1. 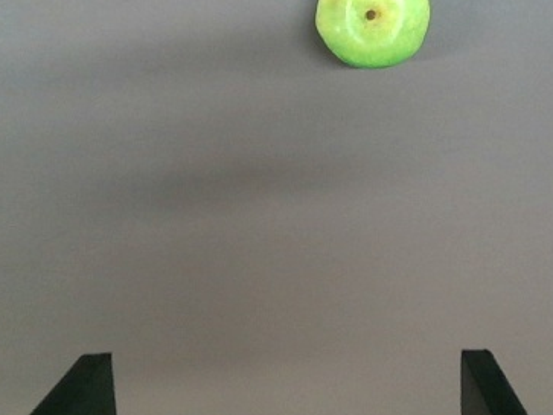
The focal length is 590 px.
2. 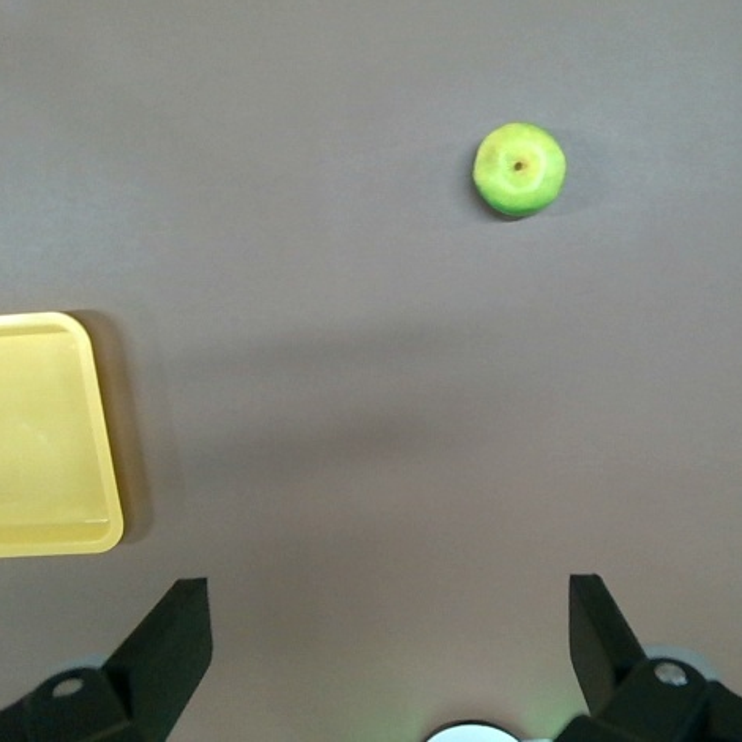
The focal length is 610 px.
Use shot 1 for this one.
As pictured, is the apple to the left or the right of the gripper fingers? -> right
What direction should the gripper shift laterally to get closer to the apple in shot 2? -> right
